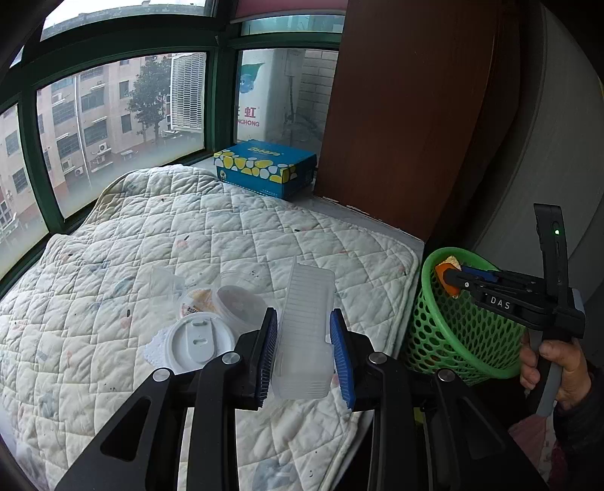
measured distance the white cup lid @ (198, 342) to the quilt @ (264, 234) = 0.252 meters
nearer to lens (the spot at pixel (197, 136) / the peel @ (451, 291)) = The peel @ (451, 291)
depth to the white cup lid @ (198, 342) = 0.213 meters
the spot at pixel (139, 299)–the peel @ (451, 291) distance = 0.430 meters
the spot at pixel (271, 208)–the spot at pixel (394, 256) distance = 0.274 meters
